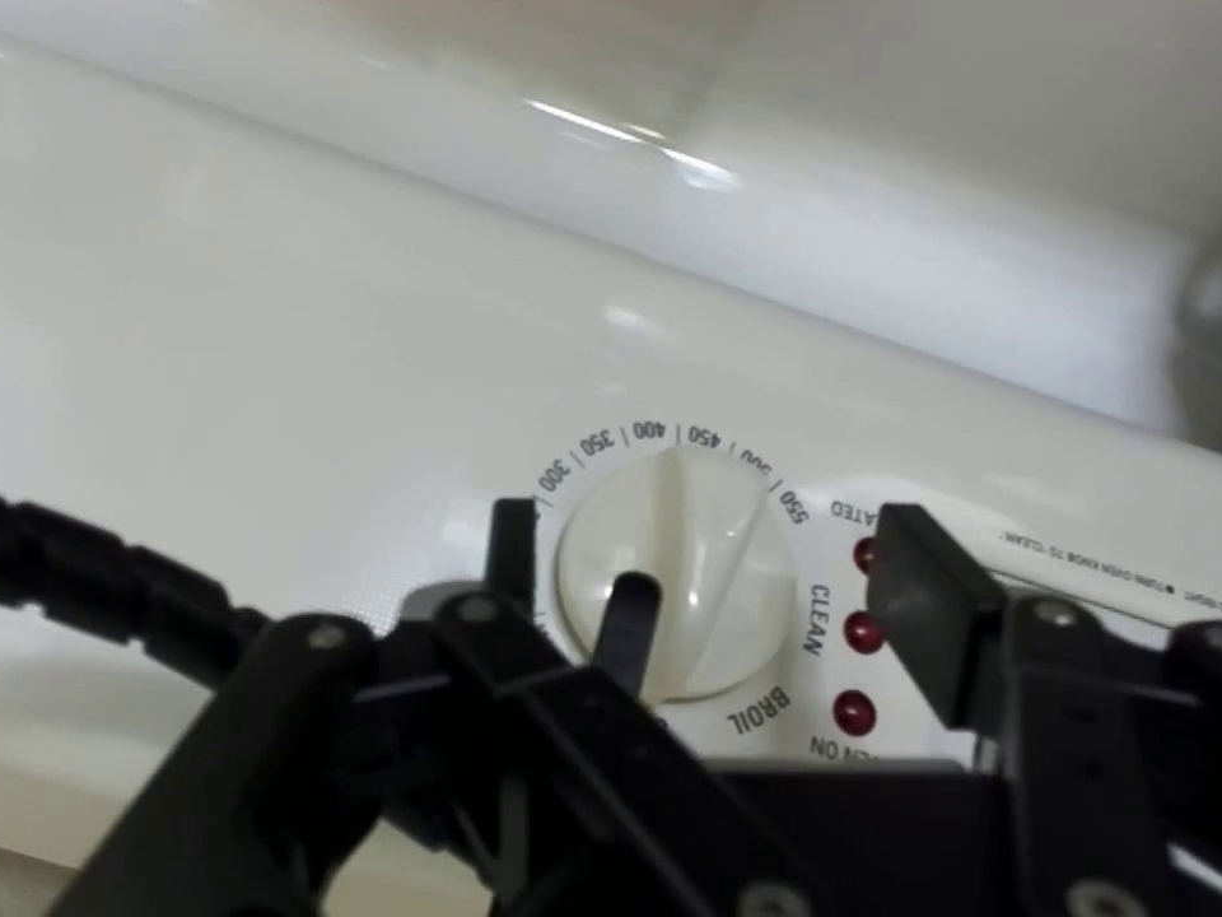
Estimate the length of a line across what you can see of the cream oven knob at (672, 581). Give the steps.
Actual span ≈ 5.2 cm
Edge pixels: (634, 459), (709, 697)
Apparent span = √((709 − 634)² + (697 − 459)²) = 250 px
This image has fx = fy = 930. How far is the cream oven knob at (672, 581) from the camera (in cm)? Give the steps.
Depth = focal length × actual span / apparent span = 930 × 5.2 / 250 = 19.3 cm
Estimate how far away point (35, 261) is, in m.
0.20
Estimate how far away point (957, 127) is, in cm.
32.9
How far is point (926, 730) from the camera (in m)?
0.20
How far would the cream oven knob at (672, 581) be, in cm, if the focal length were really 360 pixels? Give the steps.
Depth = focal length × actual span / apparent span = 360 × 5.2 / 250 = 7.5 cm
